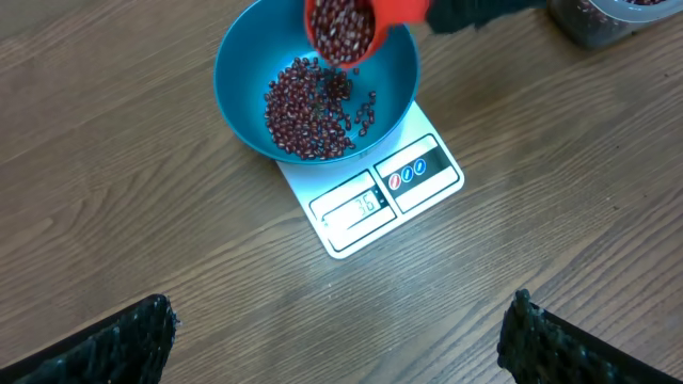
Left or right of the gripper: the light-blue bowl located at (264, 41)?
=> left
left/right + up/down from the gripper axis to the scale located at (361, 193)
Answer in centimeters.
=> right: 1.8 centimeters; down: 7.6 centimeters
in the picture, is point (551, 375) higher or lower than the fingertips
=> lower
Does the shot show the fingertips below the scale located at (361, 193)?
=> yes
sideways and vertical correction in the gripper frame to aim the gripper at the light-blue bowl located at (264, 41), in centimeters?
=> left: 7.3 centimeters; up: 5.8 centimeters
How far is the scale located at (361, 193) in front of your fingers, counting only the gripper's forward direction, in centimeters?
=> approx. 23.1 centimeters
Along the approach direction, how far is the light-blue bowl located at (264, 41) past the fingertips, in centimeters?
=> approx. 28.0 centimeters
